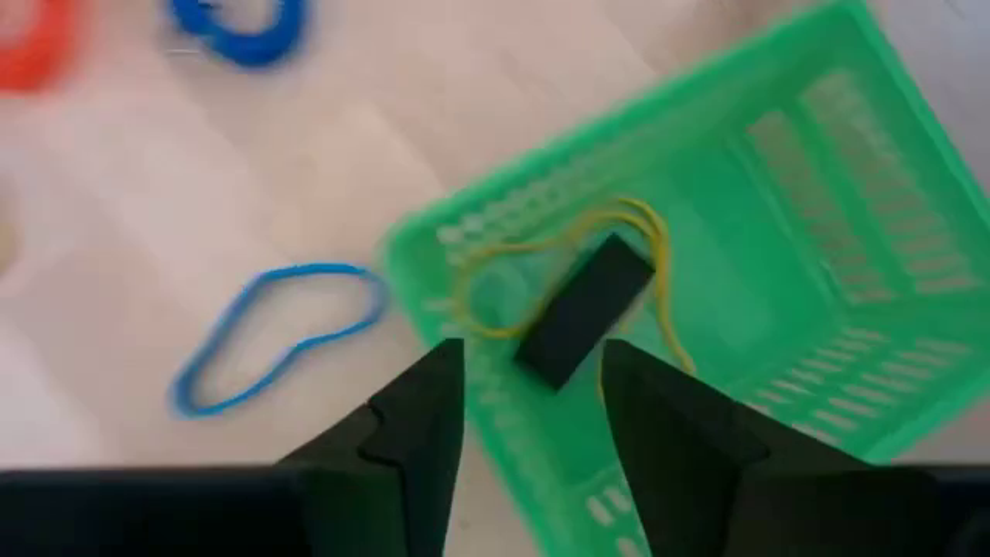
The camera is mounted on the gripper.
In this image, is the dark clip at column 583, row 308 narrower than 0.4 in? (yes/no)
no
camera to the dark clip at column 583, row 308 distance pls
17.4 cm
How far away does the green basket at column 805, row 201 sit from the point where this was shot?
18.3 cm
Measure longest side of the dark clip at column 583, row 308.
5.7 cm
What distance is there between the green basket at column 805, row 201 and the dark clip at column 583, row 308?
9.2 cm
